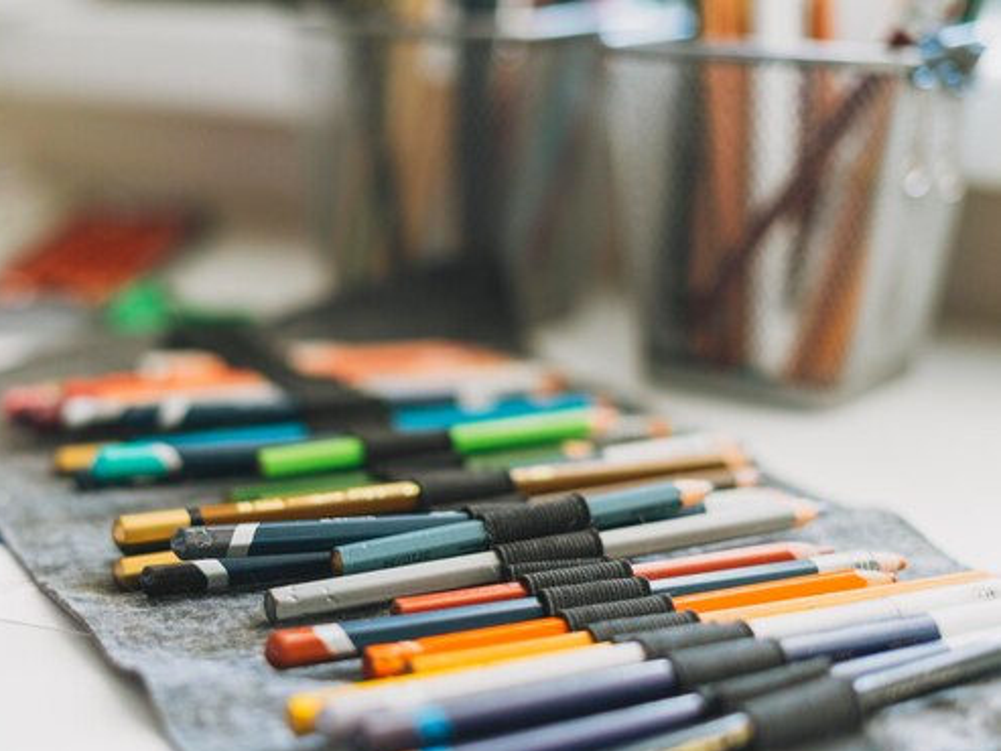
camera to the metal mesh pencil holder seen at x=784, y=210 distance pls
(Unit: inches) -> It's 26 in away.
Is the metal mesh pencil holder seen at x=784, y=210 more than 2.2 in wide, edge to edge? Write 1 for yes and 0 for no. -> 1
